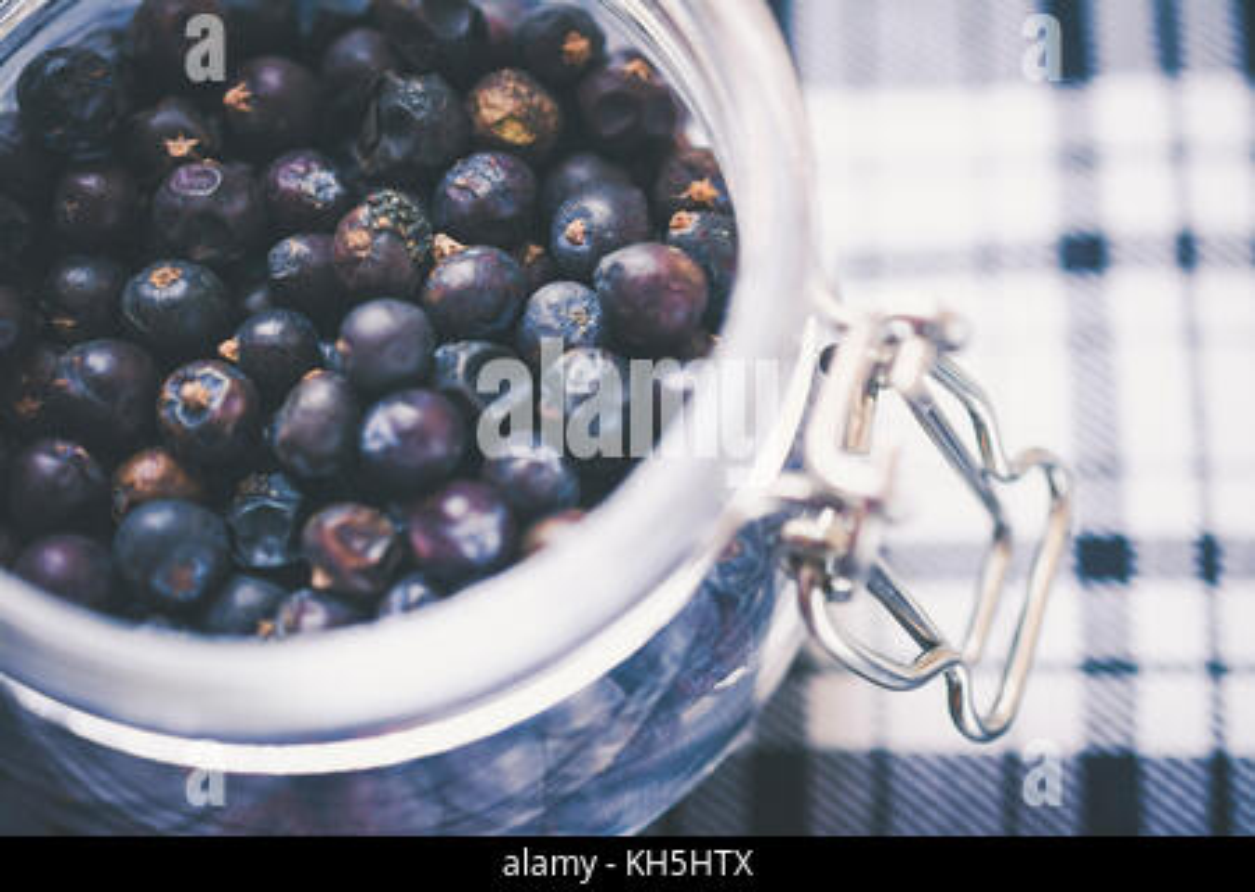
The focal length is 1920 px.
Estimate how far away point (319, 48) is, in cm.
15.2
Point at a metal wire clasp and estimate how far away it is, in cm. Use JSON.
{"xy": [863, 505], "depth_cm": 12.7}
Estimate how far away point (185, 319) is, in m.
0.140
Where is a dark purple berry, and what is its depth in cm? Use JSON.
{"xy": [171, 556], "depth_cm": 13.1}
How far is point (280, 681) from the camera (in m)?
0.117
